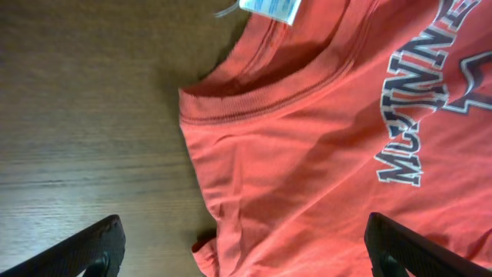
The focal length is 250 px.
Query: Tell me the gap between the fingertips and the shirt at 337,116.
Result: 0.126 m away.
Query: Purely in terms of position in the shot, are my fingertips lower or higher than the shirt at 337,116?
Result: The fingertips are lower in the shot.
